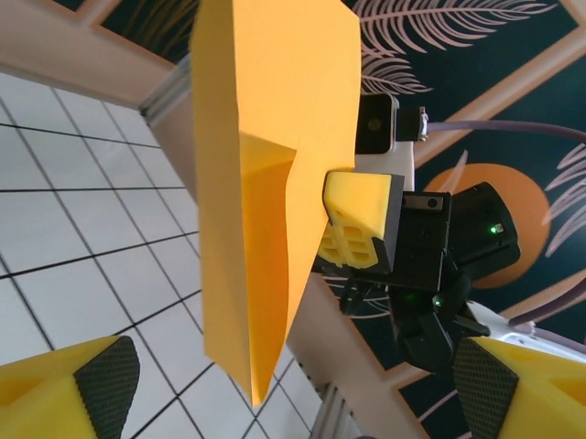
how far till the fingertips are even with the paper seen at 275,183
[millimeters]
52 mm
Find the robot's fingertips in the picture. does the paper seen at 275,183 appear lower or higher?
higher
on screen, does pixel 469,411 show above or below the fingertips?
below
